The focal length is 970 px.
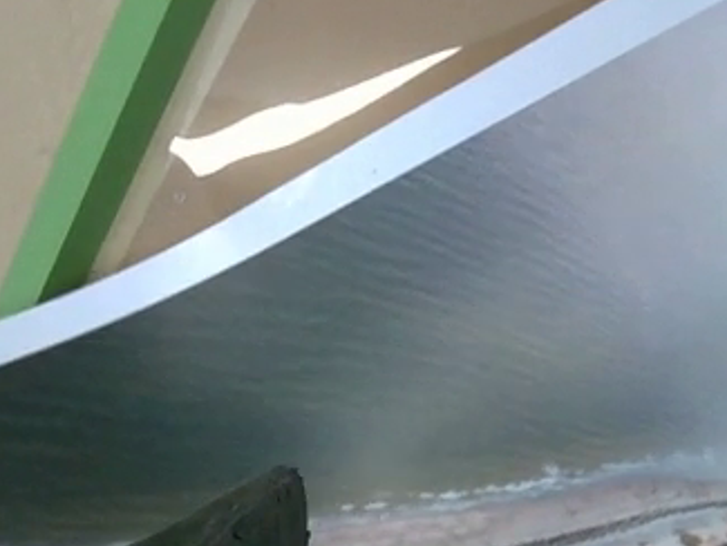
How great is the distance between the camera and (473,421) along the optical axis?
1.045 ft

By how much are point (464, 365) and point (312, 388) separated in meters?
0.063

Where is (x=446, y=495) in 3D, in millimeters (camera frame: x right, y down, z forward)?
(29, 75, 327)

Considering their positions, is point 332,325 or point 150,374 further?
point 150,374

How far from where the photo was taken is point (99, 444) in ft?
1.340

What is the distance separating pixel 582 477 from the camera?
298 millimetres

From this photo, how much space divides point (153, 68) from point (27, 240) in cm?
9.4

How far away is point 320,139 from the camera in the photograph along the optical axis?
344 mm

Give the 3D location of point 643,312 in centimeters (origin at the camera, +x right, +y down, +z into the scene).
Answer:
(8.3, 1.2, 28.1)

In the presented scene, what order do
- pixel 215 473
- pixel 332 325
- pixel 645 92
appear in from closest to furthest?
1. pixel 645 92
2. pixel 332 325
3. pixel 215 473

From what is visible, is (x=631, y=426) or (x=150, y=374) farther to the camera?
(x=150, y=374)

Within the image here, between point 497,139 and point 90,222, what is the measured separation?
0.178m

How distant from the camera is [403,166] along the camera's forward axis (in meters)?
0.325

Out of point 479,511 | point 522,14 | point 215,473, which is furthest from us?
point 215,473

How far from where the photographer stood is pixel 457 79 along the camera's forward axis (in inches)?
12.22

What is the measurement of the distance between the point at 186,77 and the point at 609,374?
7.60 inches

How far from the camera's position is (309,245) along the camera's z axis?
1.152 ft

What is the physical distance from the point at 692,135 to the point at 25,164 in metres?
0.289

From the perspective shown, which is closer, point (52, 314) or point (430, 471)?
point (430, 471)

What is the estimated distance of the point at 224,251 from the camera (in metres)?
0.373

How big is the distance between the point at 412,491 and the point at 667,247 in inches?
4.89

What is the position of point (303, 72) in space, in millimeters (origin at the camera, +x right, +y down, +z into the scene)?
(-19, -68, 346)

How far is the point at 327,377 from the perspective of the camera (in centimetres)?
35.1
